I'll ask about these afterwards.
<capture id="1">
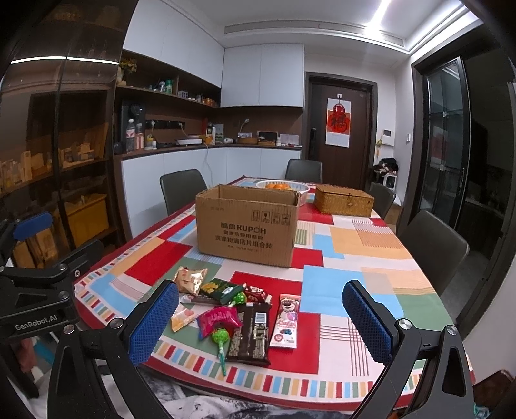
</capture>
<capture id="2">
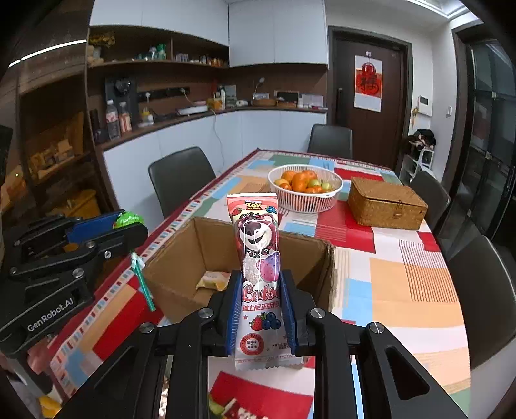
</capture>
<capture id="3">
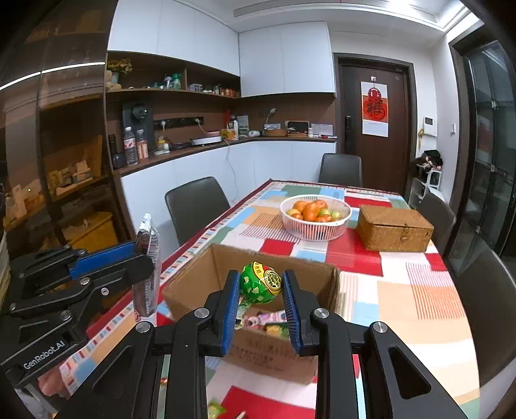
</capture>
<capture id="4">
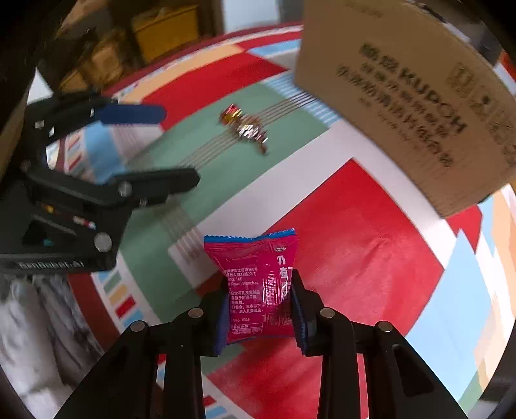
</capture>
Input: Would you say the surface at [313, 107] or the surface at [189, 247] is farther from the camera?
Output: The surface at [313, 107]
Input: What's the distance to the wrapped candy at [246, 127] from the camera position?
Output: 16 centimetres
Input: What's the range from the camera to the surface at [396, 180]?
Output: 16 centimetres
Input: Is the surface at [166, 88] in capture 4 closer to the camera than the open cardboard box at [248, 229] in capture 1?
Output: Yes
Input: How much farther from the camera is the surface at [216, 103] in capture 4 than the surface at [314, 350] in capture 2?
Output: 12 centimetres
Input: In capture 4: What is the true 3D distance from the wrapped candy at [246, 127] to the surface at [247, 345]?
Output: 17 centimetres
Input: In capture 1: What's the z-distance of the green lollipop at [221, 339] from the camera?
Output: 25 centimetres
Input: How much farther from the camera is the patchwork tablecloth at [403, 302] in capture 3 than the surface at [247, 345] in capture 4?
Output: 23 centimetres
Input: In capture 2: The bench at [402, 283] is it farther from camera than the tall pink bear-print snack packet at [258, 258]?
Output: Yes
